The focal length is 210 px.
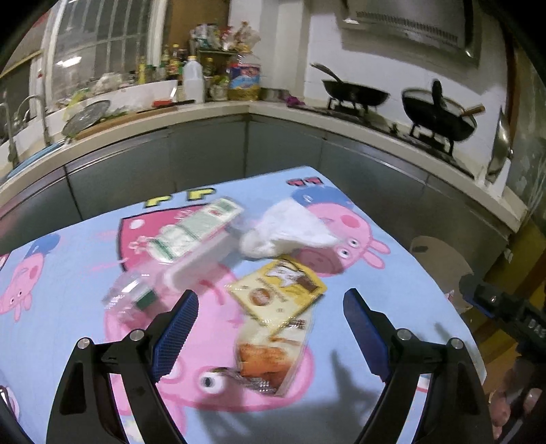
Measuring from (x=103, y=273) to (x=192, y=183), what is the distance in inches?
24.75

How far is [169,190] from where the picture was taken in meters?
0.721

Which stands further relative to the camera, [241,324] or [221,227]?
[221,227]

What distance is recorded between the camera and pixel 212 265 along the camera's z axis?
261 mm

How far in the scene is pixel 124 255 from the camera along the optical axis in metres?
0.255

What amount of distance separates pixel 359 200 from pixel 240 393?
672 mm

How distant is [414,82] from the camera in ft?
2.117

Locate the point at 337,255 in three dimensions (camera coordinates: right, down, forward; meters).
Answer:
(0.098, 0.030, 0.293)

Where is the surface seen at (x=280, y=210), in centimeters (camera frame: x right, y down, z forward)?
(1.5, -3.6, 31.4)

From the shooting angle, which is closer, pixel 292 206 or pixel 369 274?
pixel 369 274

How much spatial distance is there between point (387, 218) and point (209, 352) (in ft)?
2.159

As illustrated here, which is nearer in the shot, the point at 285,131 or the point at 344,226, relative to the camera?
the point at 344,226

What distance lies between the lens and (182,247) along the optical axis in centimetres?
19.8

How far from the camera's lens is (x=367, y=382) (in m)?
0.164

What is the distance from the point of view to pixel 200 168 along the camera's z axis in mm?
786

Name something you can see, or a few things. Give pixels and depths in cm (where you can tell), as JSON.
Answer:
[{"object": "cartoon-pig tablecloth", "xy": [68, 307]}, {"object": "clear plastic bottle", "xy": [129, 293]}, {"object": "crumpled white tissue", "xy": [286, 232]}, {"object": "yellow snack wrapper", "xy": [276, 307], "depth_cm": 20.8}]

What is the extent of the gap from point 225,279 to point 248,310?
0.060m

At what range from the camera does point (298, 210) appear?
1.017ft
